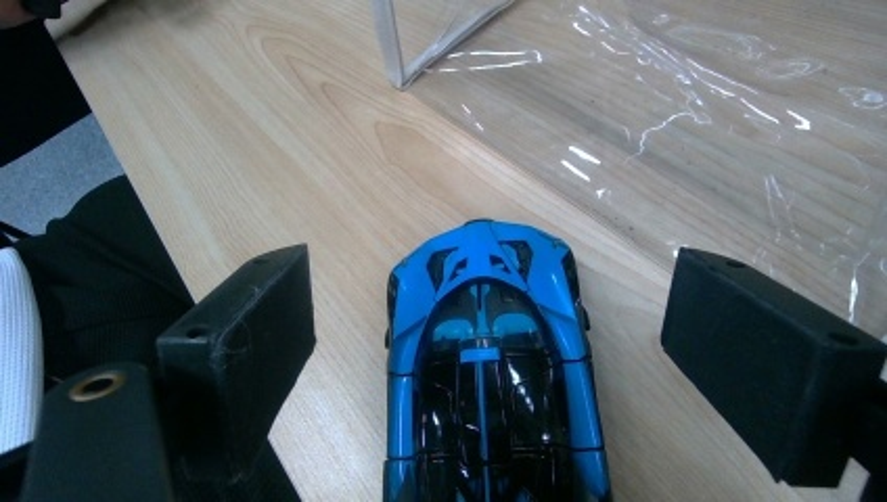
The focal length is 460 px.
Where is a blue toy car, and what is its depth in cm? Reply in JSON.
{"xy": [494, 421], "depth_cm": 12.0}
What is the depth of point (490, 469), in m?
0.114
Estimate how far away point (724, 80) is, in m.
0.211
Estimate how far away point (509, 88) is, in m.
0.240
